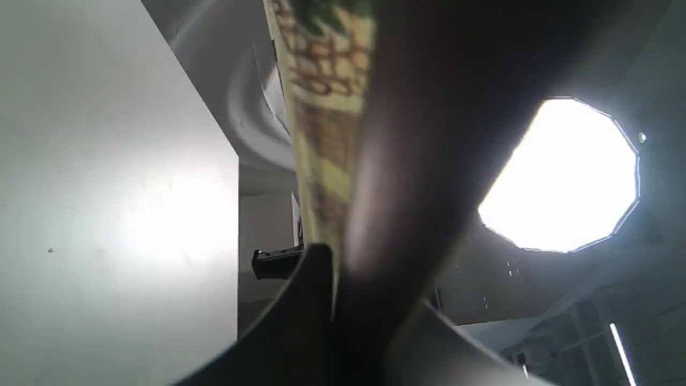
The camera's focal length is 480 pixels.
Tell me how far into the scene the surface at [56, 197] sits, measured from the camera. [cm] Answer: The camera is 34.6 centimeters from the surface at [56, 197].
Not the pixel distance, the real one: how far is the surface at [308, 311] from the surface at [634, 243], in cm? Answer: Around 477.8 centimeters.
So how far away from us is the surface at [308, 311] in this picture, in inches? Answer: It's 3.3 inches away.
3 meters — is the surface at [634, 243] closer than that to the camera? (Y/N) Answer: N
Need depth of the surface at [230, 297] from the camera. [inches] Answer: Approximately 27.9 inches.
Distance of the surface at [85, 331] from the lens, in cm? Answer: Estimated at 35.7 centimeters.
